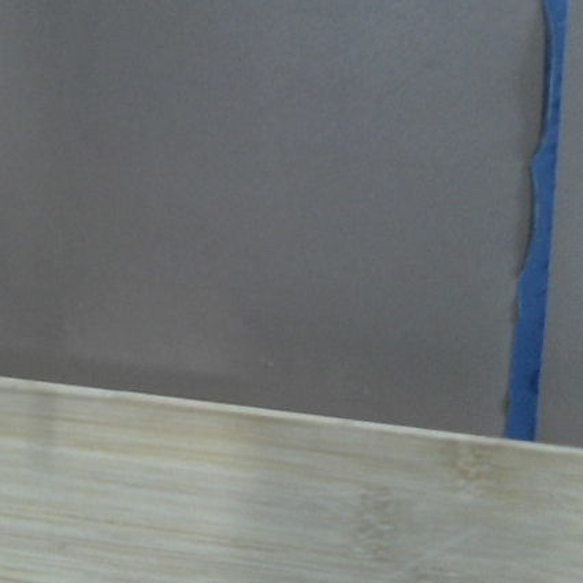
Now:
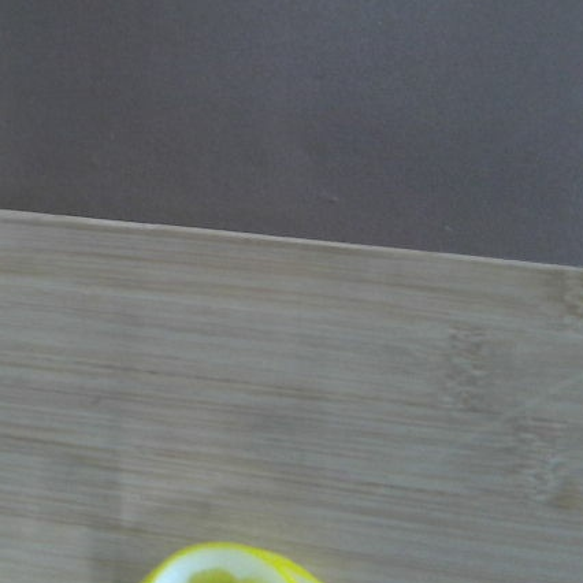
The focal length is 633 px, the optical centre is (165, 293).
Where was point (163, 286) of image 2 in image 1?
[120, 447]
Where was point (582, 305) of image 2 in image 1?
[473, 470]
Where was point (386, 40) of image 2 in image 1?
[314, 226]
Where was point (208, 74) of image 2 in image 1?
[163, 253]
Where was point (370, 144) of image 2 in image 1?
[299, 317]
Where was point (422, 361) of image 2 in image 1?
[337, 517]
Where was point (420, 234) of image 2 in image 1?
[342, 397]
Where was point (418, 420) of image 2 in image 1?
[334, 568]
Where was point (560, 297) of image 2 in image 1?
[454, 463]
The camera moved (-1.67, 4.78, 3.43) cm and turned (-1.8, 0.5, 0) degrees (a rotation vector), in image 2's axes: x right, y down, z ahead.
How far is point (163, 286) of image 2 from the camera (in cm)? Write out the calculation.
In image 1: (120, 447)
Lens distortion: small
With the camera's turn undone = (120, 447) rotated by (1.8, -0.5, 0) degrees = (115, 426)
Disparity in y = 426 - 286 = 140 px
Pixels from centre = 426 - 293 = 133 px
Depth = (focal length * move down - pixels from centre * move ahead) / disparity = (633 * 4.78 - 133 * 3.43) / 140 = (3025.74 - 456.19) / 140 = 2569.55 / 140 = 18.4 cm
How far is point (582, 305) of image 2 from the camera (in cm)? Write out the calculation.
In image 1: (473, 470)
Lens distortion: small
With the camera's turn undone = (473, 470) rotated by (1.8, -0.5, 0) degrees = (464, 448)
Disparity in y = 448 - 305 = 143 px
Pixels from centre = 448 - 293 = 155 px
Depth = (focal length * move down - pixels from centre * move ahead) / disparity = (633 * 4.78 - 155 * 3.43) / 143 = (3025.74 - 531.65) / 143 = 2494.09 / 143 = 17.4 cm
